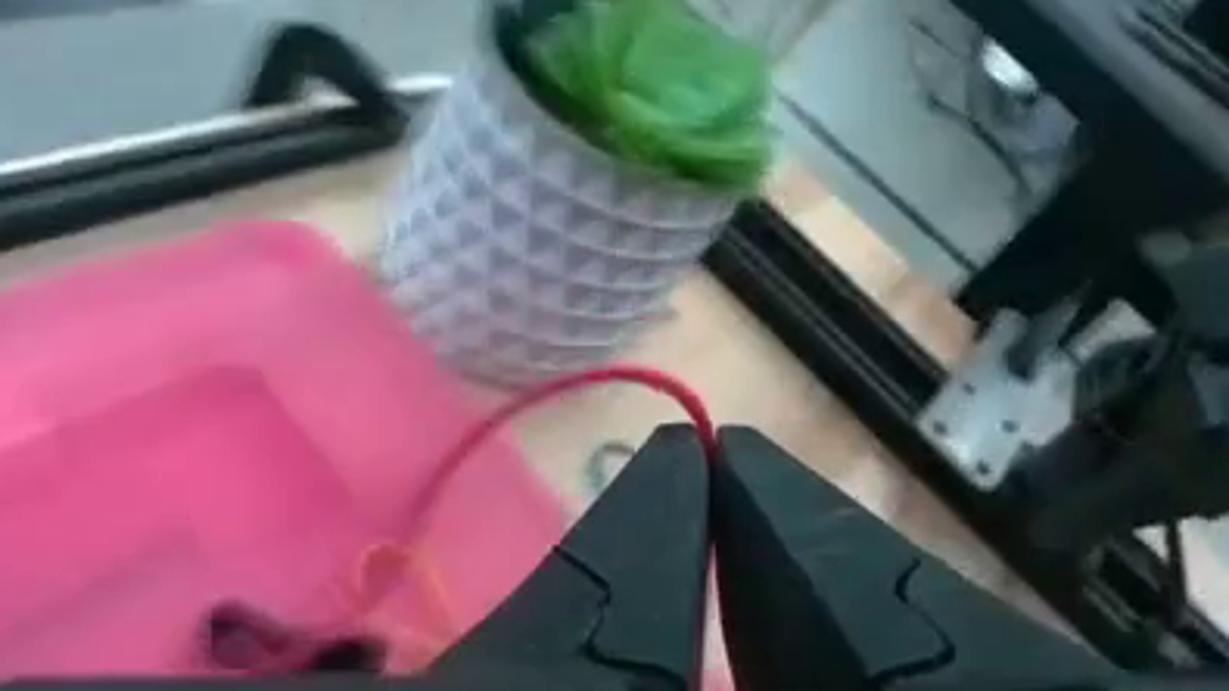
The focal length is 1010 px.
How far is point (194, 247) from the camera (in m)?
0.326
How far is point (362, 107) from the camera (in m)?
0.507
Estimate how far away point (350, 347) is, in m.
0.357
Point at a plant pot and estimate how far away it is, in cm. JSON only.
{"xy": [542, 250], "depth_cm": 36.9}
